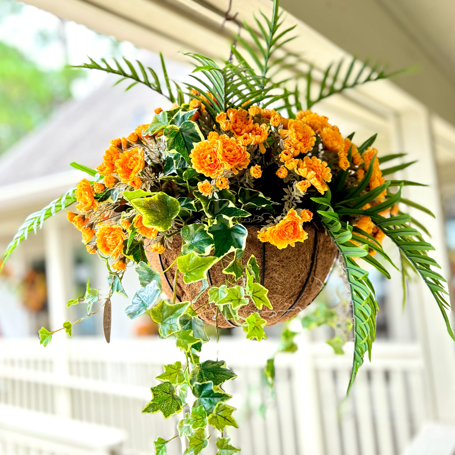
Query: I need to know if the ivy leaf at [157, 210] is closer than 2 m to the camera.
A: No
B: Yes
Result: B: Yes
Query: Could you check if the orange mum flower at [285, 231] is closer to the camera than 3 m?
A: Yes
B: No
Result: A: Yes
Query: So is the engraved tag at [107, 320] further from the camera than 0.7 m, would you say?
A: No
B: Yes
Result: B: Yes
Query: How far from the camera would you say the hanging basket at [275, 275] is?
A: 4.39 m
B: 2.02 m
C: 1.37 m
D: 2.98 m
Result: C: 1.37 m
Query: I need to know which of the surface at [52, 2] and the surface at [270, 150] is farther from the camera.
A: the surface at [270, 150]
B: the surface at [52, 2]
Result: B: the surface at [52, 2]
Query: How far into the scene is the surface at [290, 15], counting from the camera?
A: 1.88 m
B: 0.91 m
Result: A: 1.88 m
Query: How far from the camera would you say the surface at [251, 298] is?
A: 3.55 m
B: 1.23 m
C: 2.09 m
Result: B: 1.23 m
